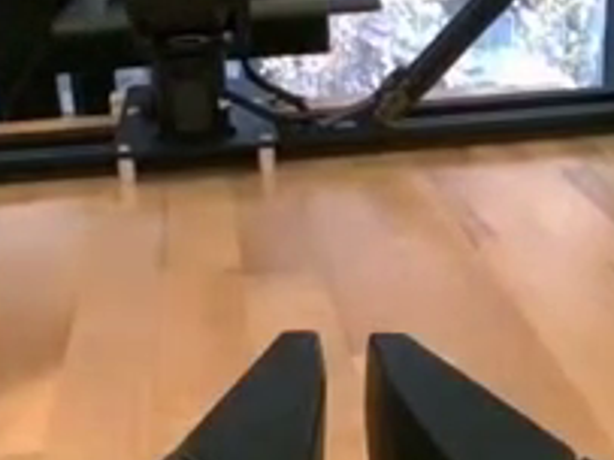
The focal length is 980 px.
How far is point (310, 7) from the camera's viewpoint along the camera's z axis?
101.5 cm

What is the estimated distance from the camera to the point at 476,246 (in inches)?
24.98

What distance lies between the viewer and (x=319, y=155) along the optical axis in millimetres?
818

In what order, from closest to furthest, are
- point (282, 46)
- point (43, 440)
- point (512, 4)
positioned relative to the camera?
point (43, 440)
point (512, 4)
point (282, 46)

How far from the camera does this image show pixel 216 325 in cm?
54.6

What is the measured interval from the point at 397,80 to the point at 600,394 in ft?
1.30

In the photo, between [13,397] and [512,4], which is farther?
[512,4]

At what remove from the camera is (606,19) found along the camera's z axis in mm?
823

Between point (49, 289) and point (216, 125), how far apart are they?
23.6 centimetres

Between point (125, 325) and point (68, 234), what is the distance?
0.501 feet

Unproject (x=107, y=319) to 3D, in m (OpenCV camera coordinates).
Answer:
(-0.114, 0.051, 0.555)

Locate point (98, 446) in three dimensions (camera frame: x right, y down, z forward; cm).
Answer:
(-9.4, 9.7, 43.7)

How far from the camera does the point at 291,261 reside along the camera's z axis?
625mm

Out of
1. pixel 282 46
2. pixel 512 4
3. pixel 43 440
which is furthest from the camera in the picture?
pixel 282 46

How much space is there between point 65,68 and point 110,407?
0.74 meters

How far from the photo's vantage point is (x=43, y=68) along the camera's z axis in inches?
44.47

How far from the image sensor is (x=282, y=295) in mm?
577

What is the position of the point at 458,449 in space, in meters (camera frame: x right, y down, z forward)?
(0.012, 0.017, 0.079)

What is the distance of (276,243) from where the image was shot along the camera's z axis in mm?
653

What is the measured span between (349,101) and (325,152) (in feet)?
0.17

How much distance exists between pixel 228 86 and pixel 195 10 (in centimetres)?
16.0
